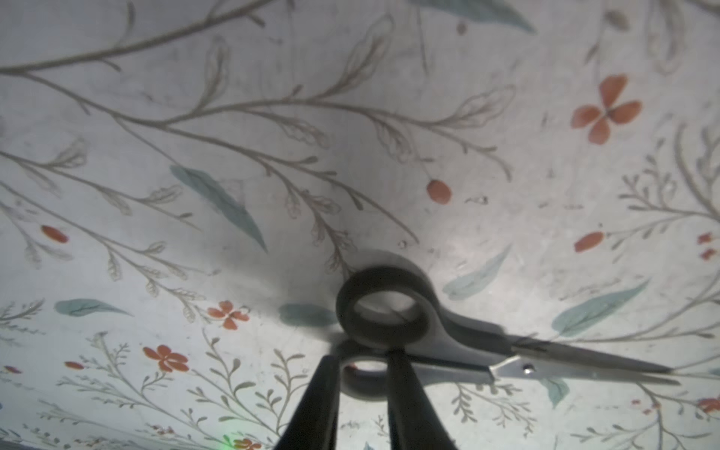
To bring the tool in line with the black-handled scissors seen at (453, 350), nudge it right.
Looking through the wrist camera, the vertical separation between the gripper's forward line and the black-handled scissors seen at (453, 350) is 0.5 cm up.
